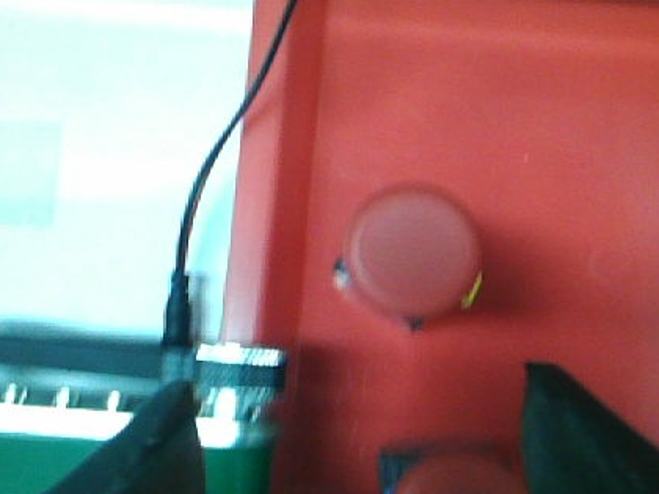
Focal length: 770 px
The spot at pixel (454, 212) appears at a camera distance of 20.8 centimeters.
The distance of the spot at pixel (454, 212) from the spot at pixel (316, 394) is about 9.9 centimeters.
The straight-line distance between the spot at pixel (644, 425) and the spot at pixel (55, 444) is 19.5 centimeters.
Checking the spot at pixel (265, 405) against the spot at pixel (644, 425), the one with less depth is the spot at pixel (265, 405).
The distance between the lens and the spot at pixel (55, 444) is 20.6 centimeters.
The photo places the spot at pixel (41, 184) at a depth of 29.0 centimeters.
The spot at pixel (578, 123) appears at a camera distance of 29.0 centimeters.
